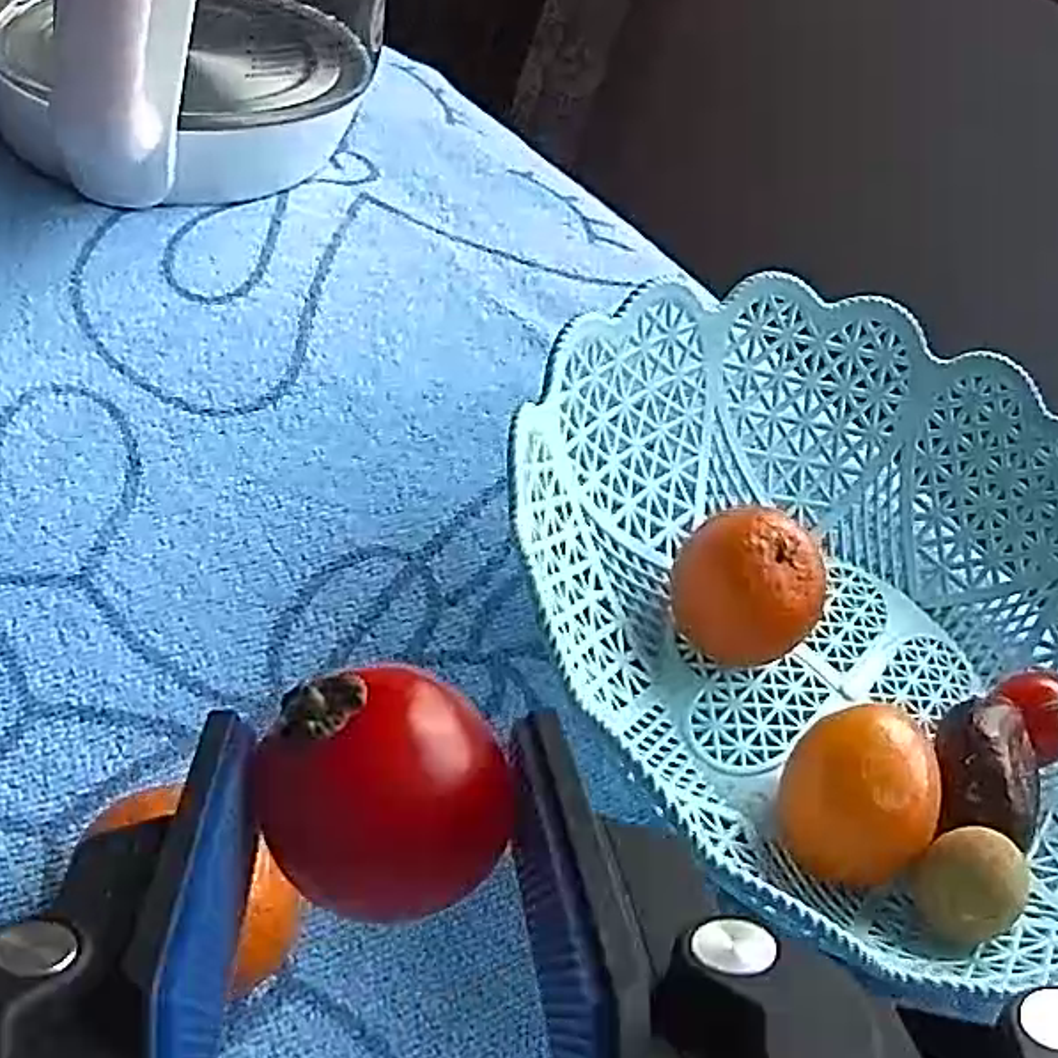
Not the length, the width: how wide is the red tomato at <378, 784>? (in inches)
1.1 inches
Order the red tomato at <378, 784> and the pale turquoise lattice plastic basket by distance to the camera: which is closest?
The red tomato
